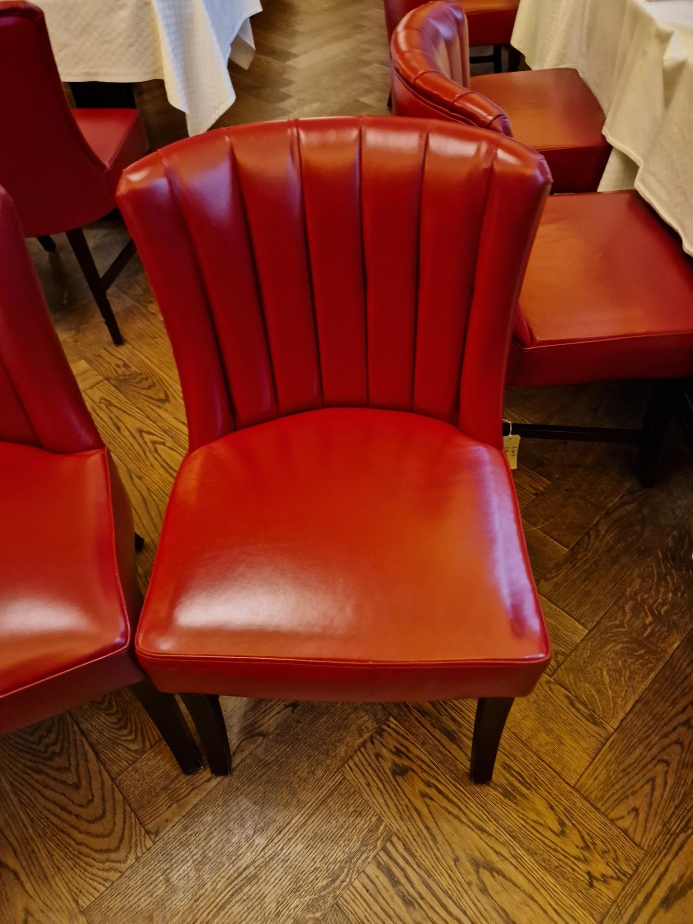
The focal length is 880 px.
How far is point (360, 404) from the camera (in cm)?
129.6
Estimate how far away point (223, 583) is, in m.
1.084
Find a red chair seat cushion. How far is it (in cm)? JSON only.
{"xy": [344, 566], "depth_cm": 109.1}
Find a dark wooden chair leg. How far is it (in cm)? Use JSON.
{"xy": [94, 282], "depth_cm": 197.7}
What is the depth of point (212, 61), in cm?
207.0
